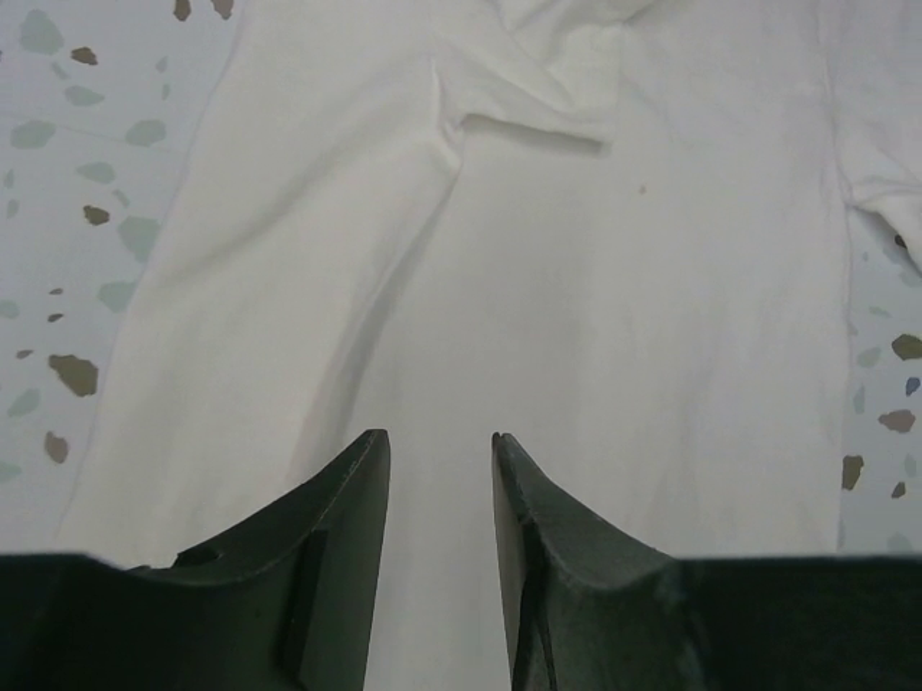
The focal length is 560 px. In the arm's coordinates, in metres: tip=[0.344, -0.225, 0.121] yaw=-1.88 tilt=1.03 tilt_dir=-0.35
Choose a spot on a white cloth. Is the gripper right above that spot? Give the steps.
White cloth: pixel (625, 305)
Where the gripper would land: (429, 449)
Error right in the picture: about 0.096 m
Error up in the picture: about 0.070 m
Picture right, in the arm's axes = (cos(yaw), sin(yaw)) = (cos(-1.88), sin(-1.88)) = (-0.304, -0.953)
Picture up, in the arm's axes = (-sin(yaw), cos(yaw)) = (0.953, -0.304)
Move = error right * picture right + error up * picture up = 0.096 * (-0.304, -0.953) + 0.070 * (0.953, -0.304) = (0.038, -0.113) m
New position = tip + move = (0.344, -0.225) + (0.038, -0.113) = (0.382, -0.338) m
Length of the move = sqrt(0.038^2 + (-0.113)^2) = 0.119 m
Lined up (within 0.02 m)? 0.119 >= 0.02, so no
